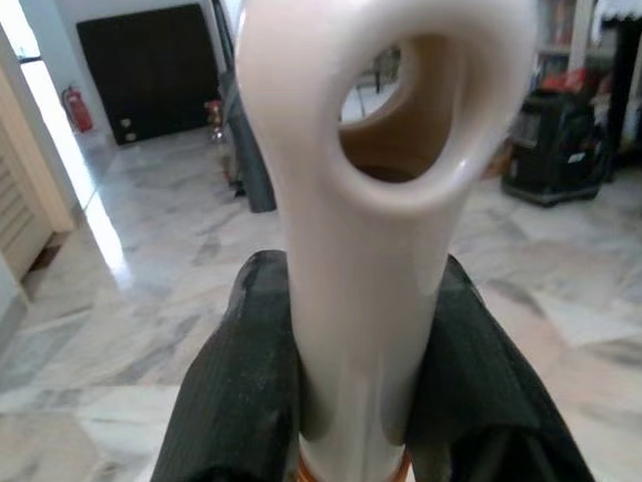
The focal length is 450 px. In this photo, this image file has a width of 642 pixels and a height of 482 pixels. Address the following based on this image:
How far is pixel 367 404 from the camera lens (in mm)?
69

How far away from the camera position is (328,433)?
0.244 feet

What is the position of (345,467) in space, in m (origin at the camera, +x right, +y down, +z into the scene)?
(0.004, 0.039, 0.077)

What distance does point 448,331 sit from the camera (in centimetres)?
6.7

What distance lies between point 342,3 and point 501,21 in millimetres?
22

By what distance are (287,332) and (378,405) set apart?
1.8 centimetres

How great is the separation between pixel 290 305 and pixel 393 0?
4.3 cm

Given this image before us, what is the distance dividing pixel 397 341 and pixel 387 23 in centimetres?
4.0

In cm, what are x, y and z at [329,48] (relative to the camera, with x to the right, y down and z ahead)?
(0.1, -2.3, 5.3)

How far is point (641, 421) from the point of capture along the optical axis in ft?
2.980

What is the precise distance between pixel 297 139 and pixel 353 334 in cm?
2.7

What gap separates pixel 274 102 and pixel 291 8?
0.011 metres

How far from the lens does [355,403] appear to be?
6.9 centimetres

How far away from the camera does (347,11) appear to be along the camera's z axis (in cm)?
5.1

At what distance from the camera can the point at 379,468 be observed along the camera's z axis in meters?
0.078

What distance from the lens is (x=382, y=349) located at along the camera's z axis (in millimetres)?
63

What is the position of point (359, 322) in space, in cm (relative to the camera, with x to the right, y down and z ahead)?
(0.5, 1.1, 6.0)

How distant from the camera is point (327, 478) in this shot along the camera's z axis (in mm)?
80
